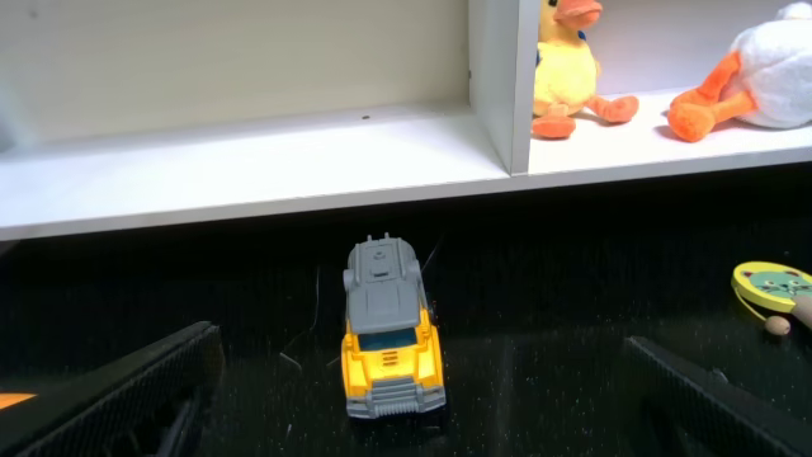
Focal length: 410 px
[request] Relative to the plush duck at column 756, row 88, is the camera's pointing error a leftward one?
[reply] yes
[request] If the truck were moved halfway toward the plush duck, would it then be left of the plush duck in the camera's view?
[reply] yes
